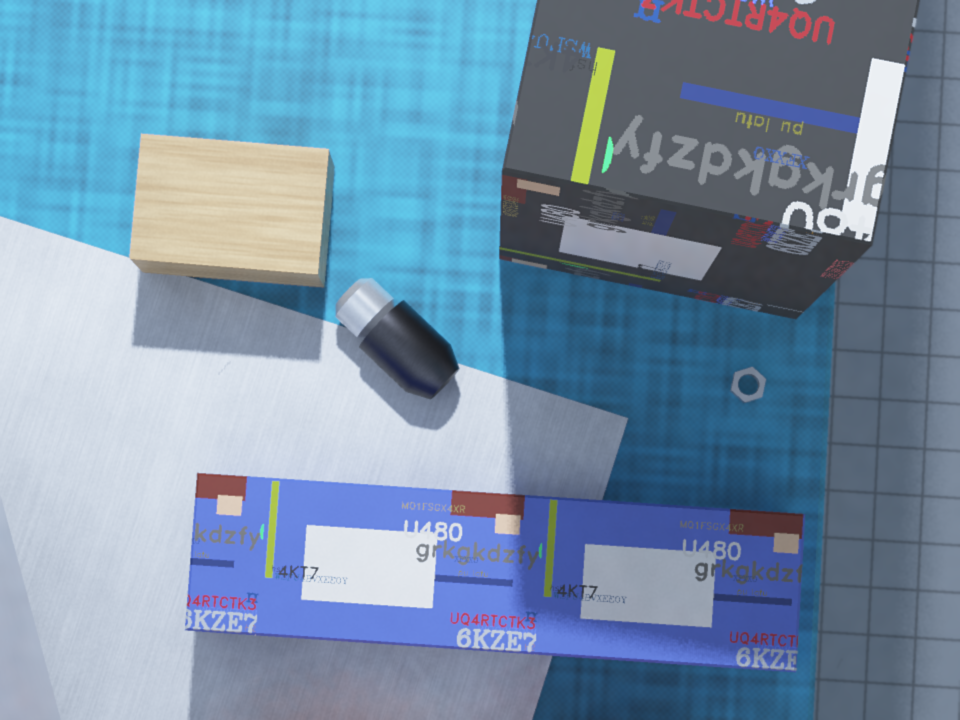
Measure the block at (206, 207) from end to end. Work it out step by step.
True size ≈ 5.8 cm
Edges: (135, 202), (329, 218)
Size in pixels = sqrt((329 - 135)^2 + (218 - 202)^2) = 195 px
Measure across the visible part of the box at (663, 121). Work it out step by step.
True size ≈ 9.3 cm
Edges: (518, 94), (887, 165)
Size in pixels = sqrt((887 - 518)^2 + (165 - 94)^2) = 376 px
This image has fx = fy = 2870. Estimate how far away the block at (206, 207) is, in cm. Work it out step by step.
Distance from the camera = focal length * true size / size in pixels = 2870 * 5.8 / 195 = 85.4 cm
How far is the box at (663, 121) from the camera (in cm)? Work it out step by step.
Distance from the camera = focal length * true size / size in pixels = 2870 * 9.3 / 376 = 71.0 cm
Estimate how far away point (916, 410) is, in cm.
173.6
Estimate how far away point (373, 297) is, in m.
0.866
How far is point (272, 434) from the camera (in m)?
0.880
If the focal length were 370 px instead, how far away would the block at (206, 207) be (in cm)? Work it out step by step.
Distance from the camera = focal length * true size / size in pixels = 370 * 5.8 / 195 = 11.0 cm
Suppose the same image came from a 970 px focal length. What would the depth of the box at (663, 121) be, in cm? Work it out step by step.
Distance from the camera = focal length * true size / size in pixels = 970 * 9.3 / 376 = 24.0 cm
